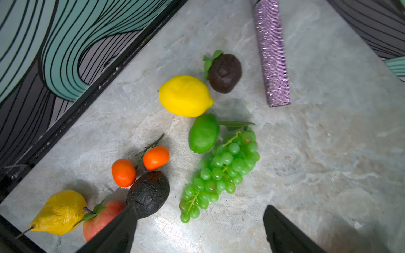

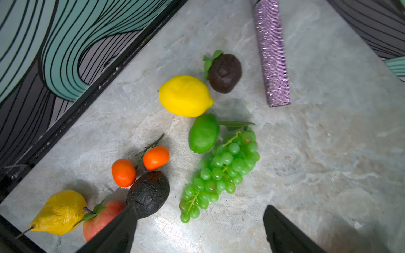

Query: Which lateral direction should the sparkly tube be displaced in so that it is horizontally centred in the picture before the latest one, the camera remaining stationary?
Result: left
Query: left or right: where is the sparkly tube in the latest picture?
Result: right
